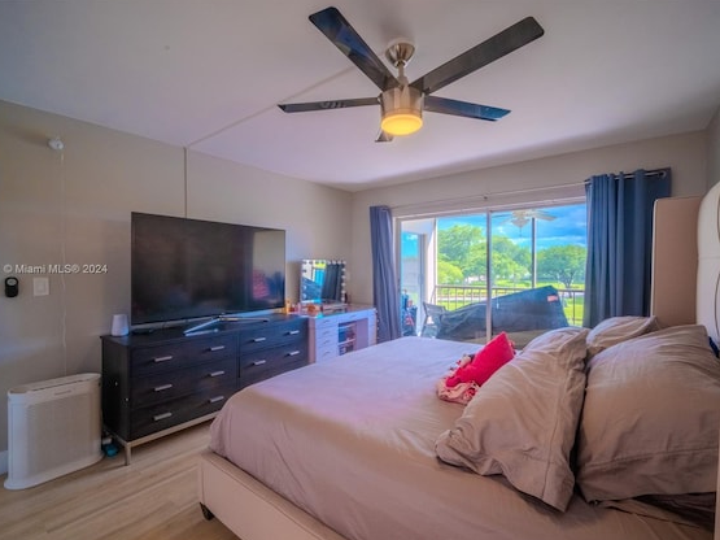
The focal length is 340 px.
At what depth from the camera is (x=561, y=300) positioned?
12.0 feet

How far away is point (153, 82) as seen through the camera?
2024mm

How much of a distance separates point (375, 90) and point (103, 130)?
2.17 meters

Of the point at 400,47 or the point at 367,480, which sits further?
the point at 400,47

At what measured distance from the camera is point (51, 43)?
65.7 inches

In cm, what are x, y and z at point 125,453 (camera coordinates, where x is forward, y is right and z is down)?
(240, -167, 130)

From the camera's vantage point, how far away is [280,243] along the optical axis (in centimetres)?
371

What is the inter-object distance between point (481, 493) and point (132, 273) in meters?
2.65

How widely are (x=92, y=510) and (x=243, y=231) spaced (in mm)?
2262

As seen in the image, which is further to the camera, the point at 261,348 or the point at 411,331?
the point at 411,331

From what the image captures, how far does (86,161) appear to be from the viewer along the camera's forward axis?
2.57 m

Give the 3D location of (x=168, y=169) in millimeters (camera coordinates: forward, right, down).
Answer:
(3024, -1719, -899)

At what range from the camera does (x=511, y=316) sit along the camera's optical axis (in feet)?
12.8

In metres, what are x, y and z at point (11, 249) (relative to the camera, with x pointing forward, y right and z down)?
(2.26, -2.35, -0.14)

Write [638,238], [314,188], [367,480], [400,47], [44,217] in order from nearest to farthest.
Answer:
[367,480]
[400,47]
[44,217]
[638,238]
[314,188]

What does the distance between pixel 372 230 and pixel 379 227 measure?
112mm

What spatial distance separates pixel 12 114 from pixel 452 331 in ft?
14.8

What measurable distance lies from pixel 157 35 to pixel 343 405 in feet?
6.39

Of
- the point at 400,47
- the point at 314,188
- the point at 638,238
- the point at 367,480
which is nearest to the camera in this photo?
the point at 367,480

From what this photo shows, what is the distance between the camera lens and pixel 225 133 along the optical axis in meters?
2.78

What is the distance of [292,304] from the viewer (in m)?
4.10

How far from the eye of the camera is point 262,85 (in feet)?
6.74

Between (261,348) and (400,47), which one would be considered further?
(261,348)
